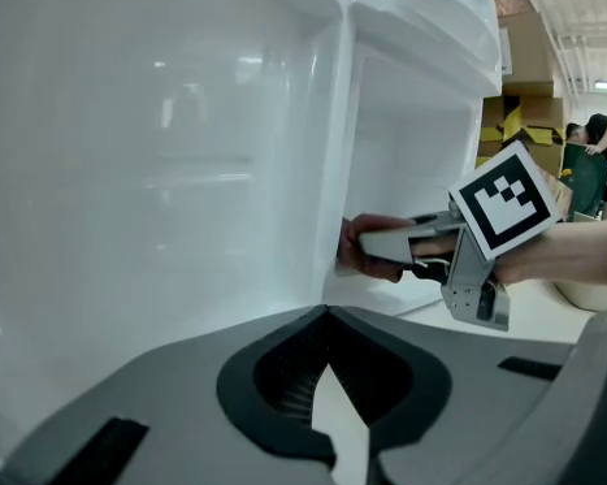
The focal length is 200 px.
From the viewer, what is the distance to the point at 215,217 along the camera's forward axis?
0.144 metres

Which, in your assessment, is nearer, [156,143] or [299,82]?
[156,143]

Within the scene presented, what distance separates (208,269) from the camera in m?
0.156

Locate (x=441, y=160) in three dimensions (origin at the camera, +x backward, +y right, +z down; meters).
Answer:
(-0.293, 0.259, -0.149)

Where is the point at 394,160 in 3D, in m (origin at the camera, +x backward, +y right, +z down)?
(-0.389, 0.206, -0.184)

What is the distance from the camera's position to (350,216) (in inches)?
16.79

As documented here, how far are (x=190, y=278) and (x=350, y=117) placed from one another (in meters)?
0.213

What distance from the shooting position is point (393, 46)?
0.478ft

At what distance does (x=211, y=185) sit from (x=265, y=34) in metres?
0.125

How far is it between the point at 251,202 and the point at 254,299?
0.102 metres

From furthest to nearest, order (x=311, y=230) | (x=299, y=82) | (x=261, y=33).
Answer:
(x=311, y=230) → (x=299, y=82) → (x=261, y=33)

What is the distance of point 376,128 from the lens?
0.351 metres

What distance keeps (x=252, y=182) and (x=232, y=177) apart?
0.78 inches

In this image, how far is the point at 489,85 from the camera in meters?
0.162

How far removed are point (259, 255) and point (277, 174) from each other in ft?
0.256

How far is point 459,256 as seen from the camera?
4.92 inches

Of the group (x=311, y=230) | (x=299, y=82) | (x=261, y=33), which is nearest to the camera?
(x=261, y=33)

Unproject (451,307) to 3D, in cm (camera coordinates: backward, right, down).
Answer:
(-16.0, 14.2, 7.0)

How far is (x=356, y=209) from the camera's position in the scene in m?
0.424

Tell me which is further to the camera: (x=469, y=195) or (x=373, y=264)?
(x=373, y=264)

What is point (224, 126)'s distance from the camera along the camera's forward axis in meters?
0.121

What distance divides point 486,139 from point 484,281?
0.636 meters

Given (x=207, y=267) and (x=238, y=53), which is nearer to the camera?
(x=238, y=53)
